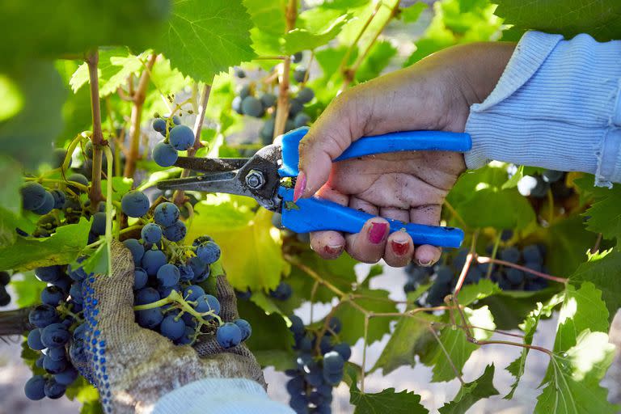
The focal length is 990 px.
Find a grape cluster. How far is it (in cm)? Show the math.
Location: (175, 277)
Opposite edges: (131, 192), (223, 347)
Span in the image = sqrt((223 - 131)^2 + (347 - 192)^2) = 180 px
True span: about 9.8 cm
Depth = focal length * true span / span in the image = 990 * 9.8 / 180 = 53.9 cm
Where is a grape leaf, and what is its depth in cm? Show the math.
Location: (529, 339)
Opposite edges: (504, 398), (555, 295)
Span in the image = sqrt((555 - 504)^2 + (398 - 295)^2) = 115 px
True span: about 7.0 cm
Depth = focal length * true span / span in the image = 990 * 7.0 / 115 = 60.3 cm
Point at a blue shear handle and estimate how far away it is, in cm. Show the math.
Location: (356, 221)
Opposite edges: (283, 209), (462, 239)
Span in the image = sqrt((462 - 283)^2 + (239 - 209)^2) = 181 px
True span: about 11.1 cm
Depth = focal length * true span / span in the image = 990 * 11.1 / 181 = 60.7 cm
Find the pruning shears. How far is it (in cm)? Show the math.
Location: (313, 209)
Opposite edges: (158, 183), (468, 149)
Span in the image = sqrt((468 - 158)^2 + (183 - 149)^2) = 312 px
True span: about 18.8 cm
Depth = focal length * true span / span in the image = 990 * 18.8 / 312 = 59.7 cm
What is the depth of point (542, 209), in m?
0.798
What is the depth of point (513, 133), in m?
0.587
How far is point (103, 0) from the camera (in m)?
0.356
